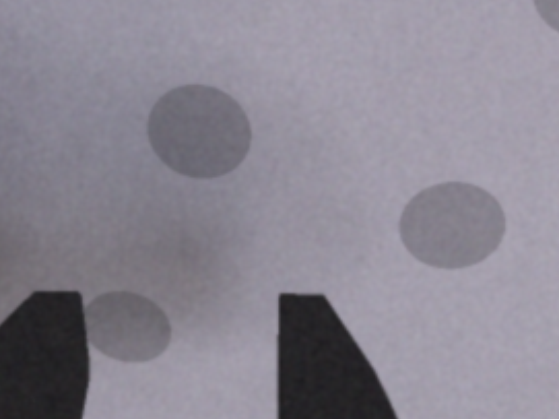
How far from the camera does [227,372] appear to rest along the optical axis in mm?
145

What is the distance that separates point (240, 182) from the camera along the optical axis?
125 mm

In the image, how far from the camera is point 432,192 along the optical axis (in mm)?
124

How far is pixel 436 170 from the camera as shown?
122mm

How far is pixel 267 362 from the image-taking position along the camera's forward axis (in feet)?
0.469
